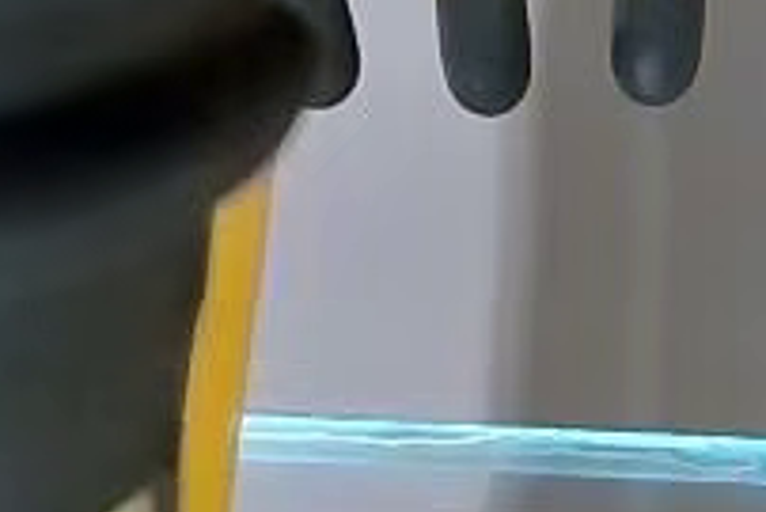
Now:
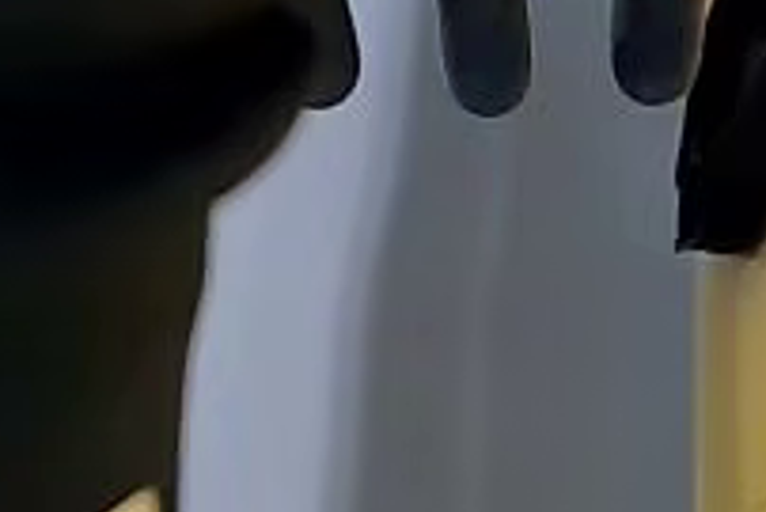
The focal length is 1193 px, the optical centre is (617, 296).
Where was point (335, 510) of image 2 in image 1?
[517, 283]
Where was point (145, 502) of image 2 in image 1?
on the gripper
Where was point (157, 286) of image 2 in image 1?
on the gripper
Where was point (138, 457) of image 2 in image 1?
on the gripper
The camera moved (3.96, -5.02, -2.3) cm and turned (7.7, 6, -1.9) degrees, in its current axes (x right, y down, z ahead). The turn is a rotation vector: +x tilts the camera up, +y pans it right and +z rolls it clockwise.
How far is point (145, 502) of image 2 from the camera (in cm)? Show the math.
In image 1: it moves with the camera, so can't triangulate
Depth ≈ 6.9 cm
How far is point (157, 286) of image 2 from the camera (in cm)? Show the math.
In image 1: it moves with the camera, so can't triangulate
Depth ≈ 6.2 cm
